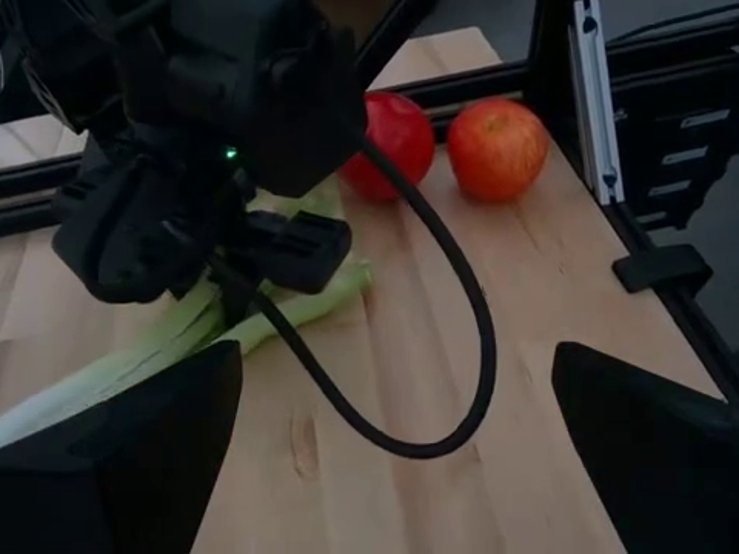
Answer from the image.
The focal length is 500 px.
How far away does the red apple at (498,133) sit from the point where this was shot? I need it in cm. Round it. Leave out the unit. 36
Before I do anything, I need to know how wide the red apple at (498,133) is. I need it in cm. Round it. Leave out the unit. 7
